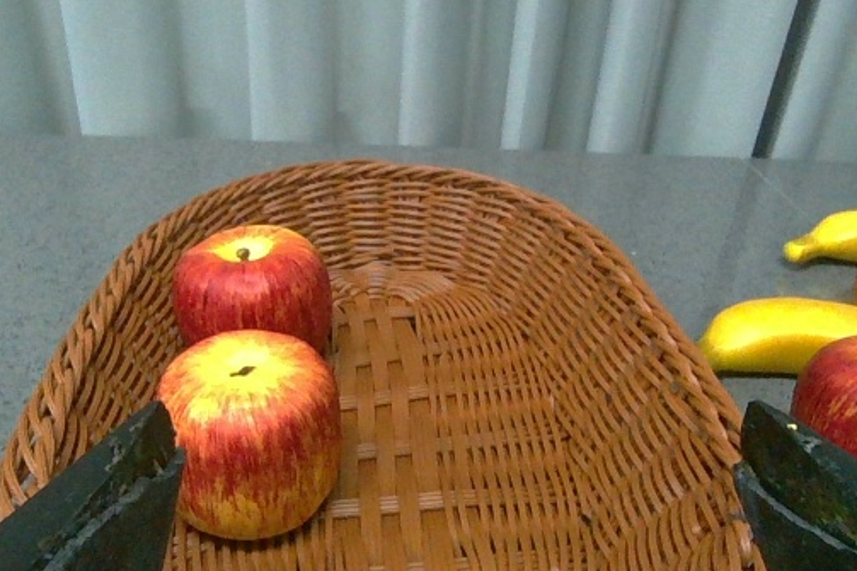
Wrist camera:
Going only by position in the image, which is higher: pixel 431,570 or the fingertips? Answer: the fingertips
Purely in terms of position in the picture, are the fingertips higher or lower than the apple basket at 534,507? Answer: higher
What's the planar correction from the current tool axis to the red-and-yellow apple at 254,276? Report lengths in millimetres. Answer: left 63 millimetres and down 77 millimetres
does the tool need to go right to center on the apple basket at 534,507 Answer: yes
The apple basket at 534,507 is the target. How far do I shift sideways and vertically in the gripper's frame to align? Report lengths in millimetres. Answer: right 49 millimetres and down 142 millimetres
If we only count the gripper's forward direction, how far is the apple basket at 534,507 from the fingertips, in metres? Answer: around 0.104 metres
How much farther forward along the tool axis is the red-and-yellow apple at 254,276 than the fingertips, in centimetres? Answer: around 17.0 centimetres
